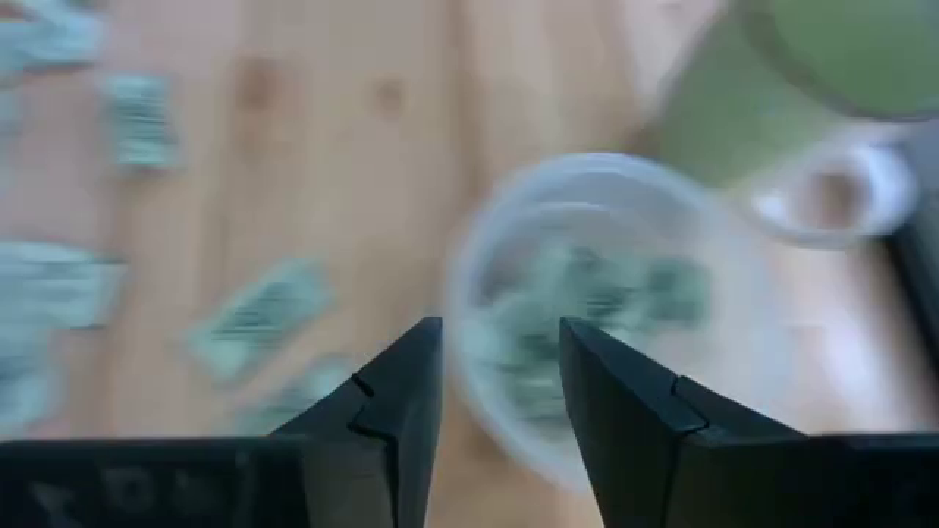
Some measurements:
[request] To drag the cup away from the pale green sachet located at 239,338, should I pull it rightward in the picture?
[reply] yes
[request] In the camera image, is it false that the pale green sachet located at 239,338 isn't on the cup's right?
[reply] no
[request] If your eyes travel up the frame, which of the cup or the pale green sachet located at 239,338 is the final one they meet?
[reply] the cup
